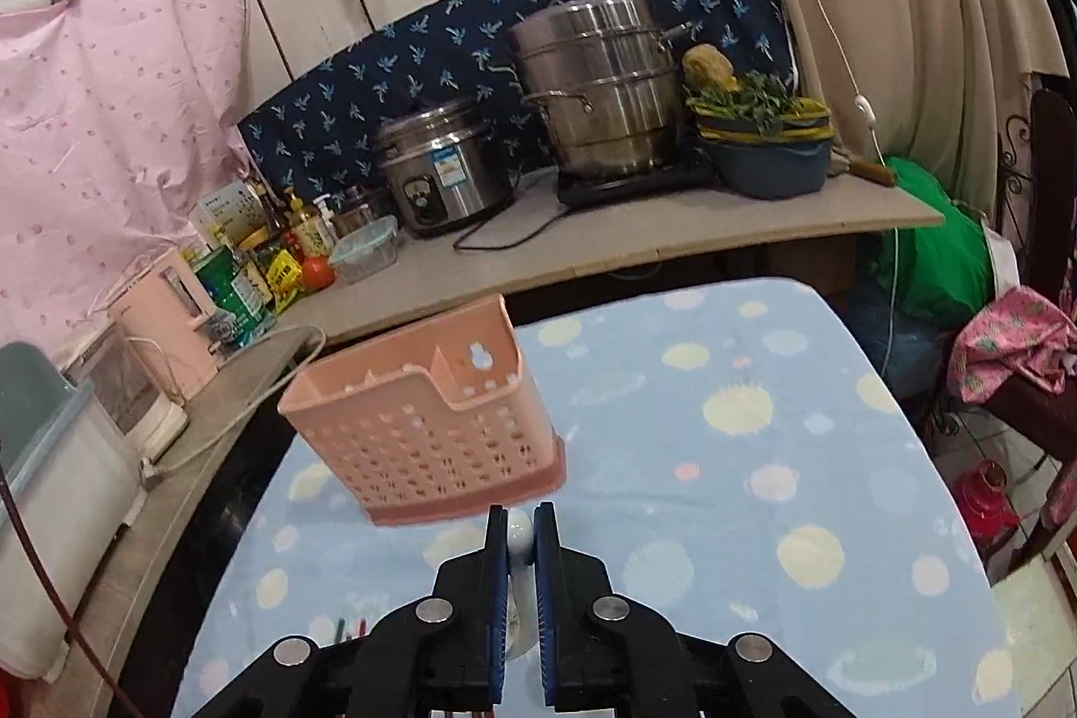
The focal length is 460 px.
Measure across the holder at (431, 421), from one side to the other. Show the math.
Real size ≈ 16.2 cm
Edge pixels: (386, 334), (456, 518)
Size in the image = sqrt((456 - 386)^2 + (518 - 334)^2) = 197 px
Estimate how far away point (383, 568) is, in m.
0.361
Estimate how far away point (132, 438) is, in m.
0.525
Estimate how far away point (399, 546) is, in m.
0.374
